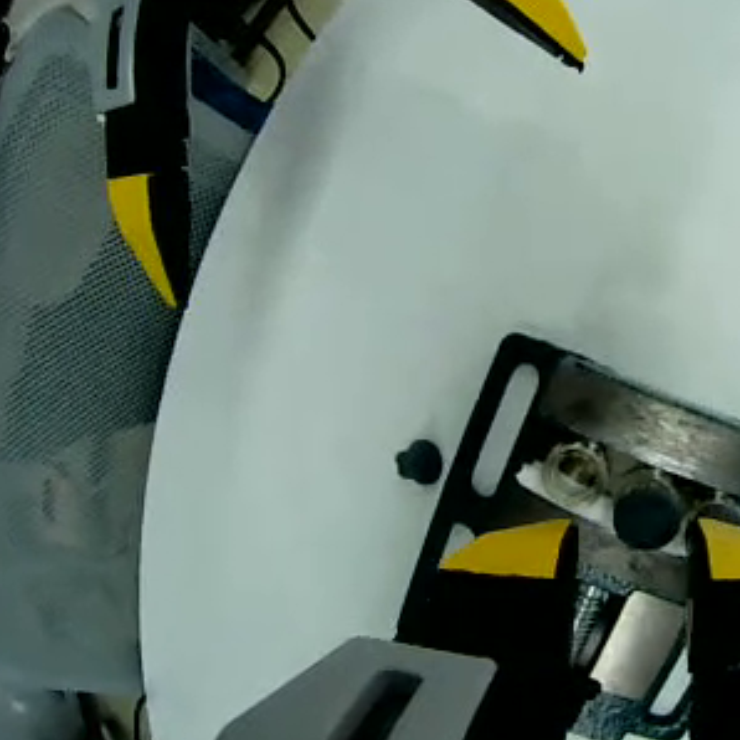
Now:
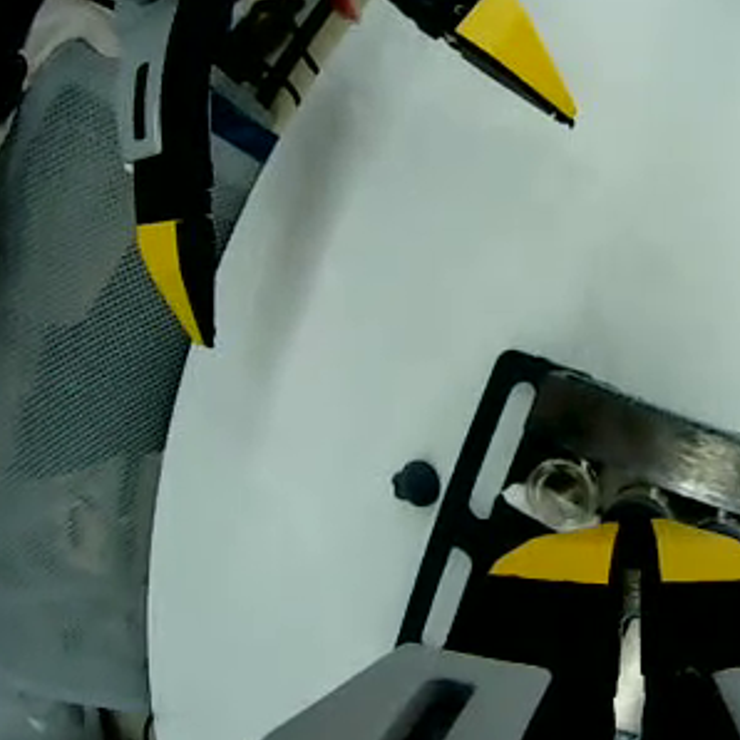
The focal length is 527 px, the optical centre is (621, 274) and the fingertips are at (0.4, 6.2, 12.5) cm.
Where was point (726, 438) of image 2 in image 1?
[724, 424]
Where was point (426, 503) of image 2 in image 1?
[429, 481]
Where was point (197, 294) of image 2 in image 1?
[169, 251]
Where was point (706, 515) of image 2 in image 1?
[707, 496]
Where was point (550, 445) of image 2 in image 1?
[556, 428]
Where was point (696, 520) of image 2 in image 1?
[699, 501]
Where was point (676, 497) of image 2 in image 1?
[679, 479]
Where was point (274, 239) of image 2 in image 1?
[263, 209]
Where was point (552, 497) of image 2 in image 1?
[563, 480]
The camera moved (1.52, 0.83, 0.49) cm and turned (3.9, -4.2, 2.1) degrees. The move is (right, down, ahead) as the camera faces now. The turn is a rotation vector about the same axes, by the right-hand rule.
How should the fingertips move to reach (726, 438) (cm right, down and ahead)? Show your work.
In image 1: (724, 424)
Lens distortion: small
Corrected for the turn = (724, 424) rotated by (-3.9, 4.2, -2.1) degrees = (774, 462)
Disparity in x = 774 - 726 = 48 px
Pixels from centre = 774 - 621 = 153 px
Depth = (focal length · move right - pixels from centre · move ahead) / disparity = (527 · 1.52 - 153 · 0.49) / 48 = (801.04 - 74.97) / 48 = 726.07 / 48 = 15.1 cm
Right of the camera ≈ 3.1 cm
Down from the camera ≈ 4.9 cm
From the fingertips = (right, down, depth) - fingertips = (3.1, 4.9, 15.1) - (0.4, 6.2, 12.5) = (2.7, -1.3, 2.6) cm
Between the fingers? no
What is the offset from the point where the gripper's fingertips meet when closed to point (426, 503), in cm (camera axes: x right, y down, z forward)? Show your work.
In image 1: (429, 481)
Lens distortion: significant, but it mostly cancels in the depth
Corrected for the turn = (429, 481) rotated by (-3.9, 4.2, -2.1) degrees = (475, 524)
Disparity in x = 475 - 426 = 49 px
Pixels from centre = 475 - 621 = -146 px
Depth = (focal length · move right - pixels from centre · move ahead) / disparity = (527 · 1.52 - (-146) · 0.49) / 49 = (801.04 - (-71.54)) / 49 = 872.58 / 49 = 17.8 cm
Right of the camera ≈ -7.5 cm
Down from the camera ≈ 8.8 cm
From the fingertips = (right, down, depth) - fingertips = (-7.5, 8.8, 17.8) - (0.4, 6.2, 12.5) = (-7.9, 2.6, 5.3) cm
Between the fingers? no
